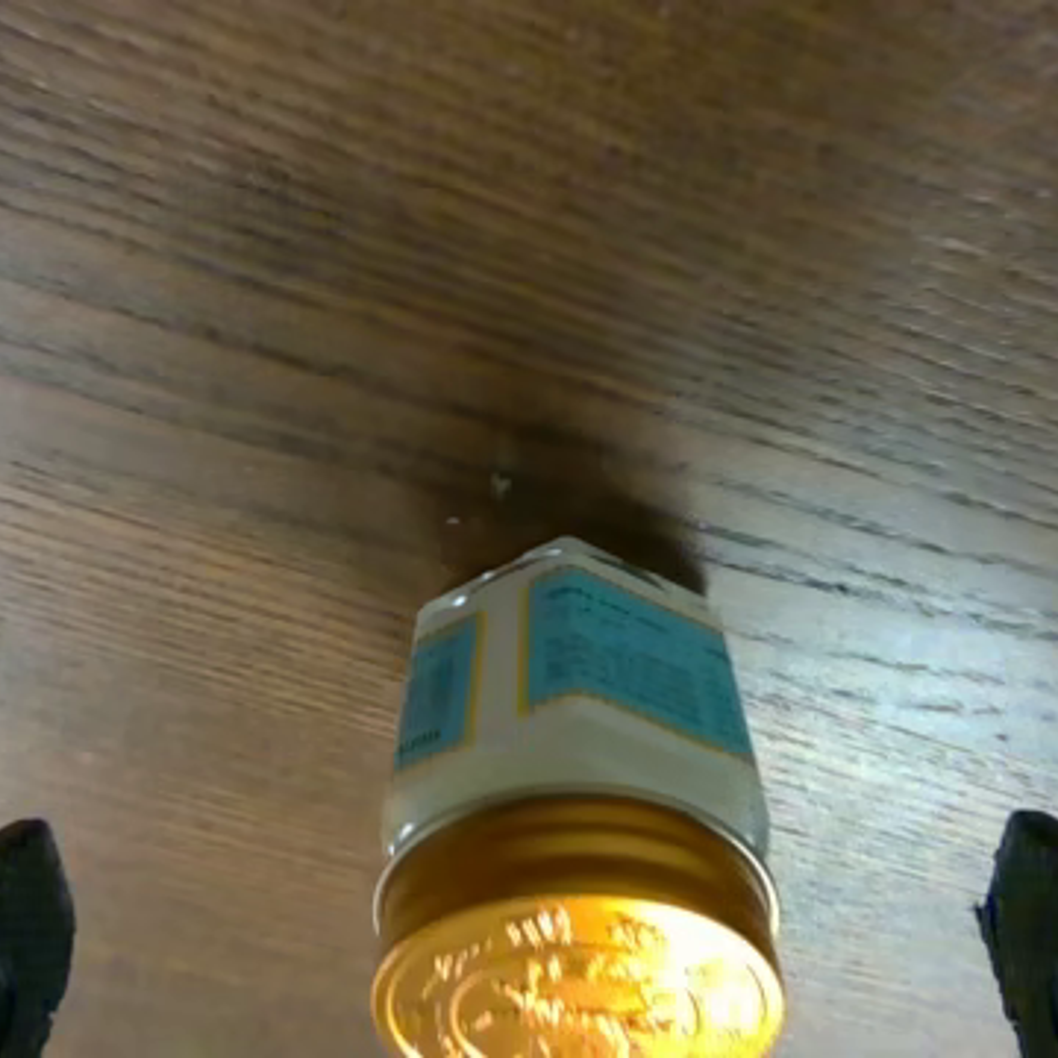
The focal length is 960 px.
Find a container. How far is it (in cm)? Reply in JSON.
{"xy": [577, 891], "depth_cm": 8.0}
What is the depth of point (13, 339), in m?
0.109
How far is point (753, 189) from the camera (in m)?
0.099
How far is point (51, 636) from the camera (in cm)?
13.2
